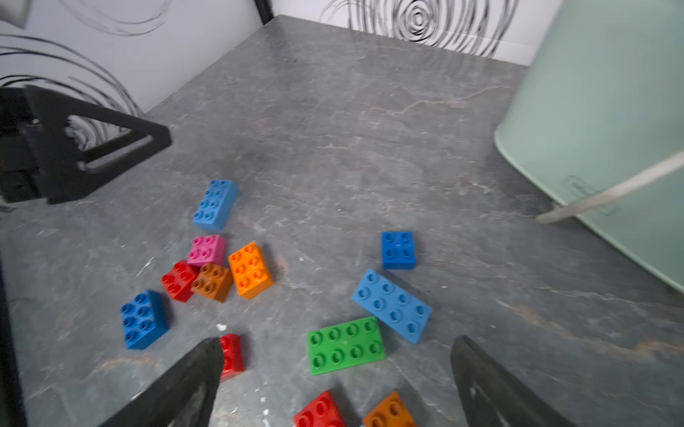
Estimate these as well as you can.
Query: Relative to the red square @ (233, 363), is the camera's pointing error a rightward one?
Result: yes
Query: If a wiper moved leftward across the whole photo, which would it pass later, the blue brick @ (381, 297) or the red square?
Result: the red square
